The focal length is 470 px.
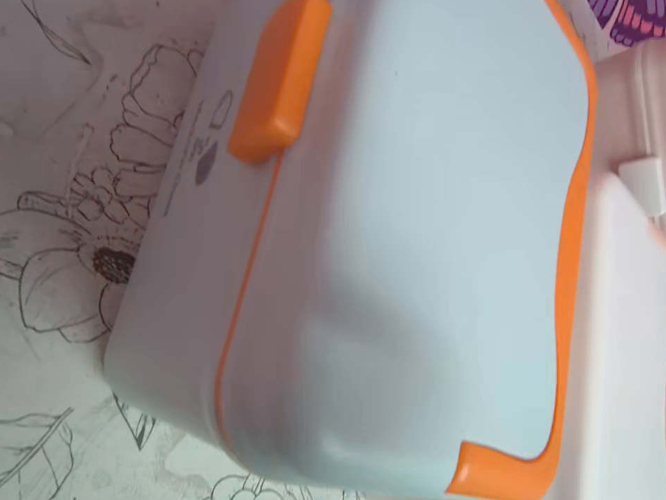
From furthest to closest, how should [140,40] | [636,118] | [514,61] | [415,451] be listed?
[636,118]
[140,40]
[514,61]
[415,451]

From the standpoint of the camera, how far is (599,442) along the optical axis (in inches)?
8.13

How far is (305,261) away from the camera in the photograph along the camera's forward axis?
12.5 centimetres

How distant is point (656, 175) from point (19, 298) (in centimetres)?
43.0

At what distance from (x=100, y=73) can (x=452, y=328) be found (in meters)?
0.200

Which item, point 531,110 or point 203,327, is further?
point 531,110

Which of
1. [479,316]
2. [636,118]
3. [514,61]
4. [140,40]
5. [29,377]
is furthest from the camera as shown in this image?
[636,118]

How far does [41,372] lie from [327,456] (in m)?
0.154

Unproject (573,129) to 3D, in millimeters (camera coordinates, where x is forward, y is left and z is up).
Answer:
(210, -111, 51)

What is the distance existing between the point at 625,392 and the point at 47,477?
28.3cm

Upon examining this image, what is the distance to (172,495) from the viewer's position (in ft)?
0.779

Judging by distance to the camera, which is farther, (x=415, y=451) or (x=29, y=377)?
(x=29, y=377)

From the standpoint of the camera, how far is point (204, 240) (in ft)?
0.558

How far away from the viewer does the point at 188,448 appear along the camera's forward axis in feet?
0.803

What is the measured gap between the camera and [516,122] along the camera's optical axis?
18.0cm

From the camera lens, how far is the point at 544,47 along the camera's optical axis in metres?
0.198

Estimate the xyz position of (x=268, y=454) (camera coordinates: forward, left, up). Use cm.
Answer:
(12.0, 1.6, -5.0)

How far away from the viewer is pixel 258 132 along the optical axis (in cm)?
14.7

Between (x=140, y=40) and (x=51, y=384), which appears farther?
(x=140, y=40)

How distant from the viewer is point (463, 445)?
146mm

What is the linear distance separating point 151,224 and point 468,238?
0.149 meters

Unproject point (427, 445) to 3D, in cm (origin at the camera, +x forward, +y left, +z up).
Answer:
(13.7, -2.9, -5.6)

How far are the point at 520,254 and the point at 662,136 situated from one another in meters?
0.285
